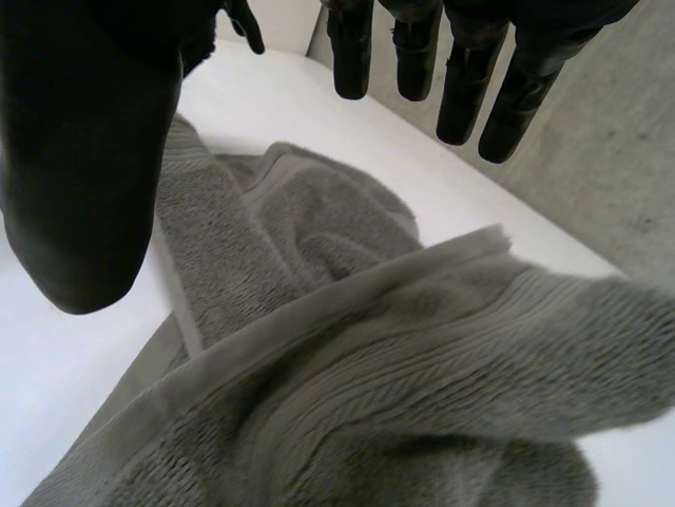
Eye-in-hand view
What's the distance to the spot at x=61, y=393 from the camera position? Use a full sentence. The spot at x=61, y=393 appears at a camera distance of 0.205 m.
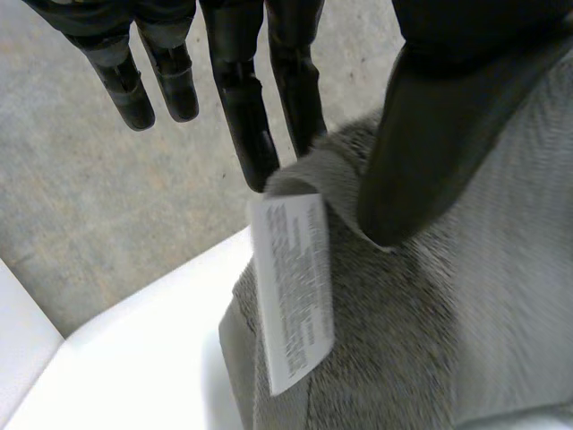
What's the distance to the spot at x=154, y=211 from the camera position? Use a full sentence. The spot at x=154, y=211 appears at a camera distance of 0.594 m.
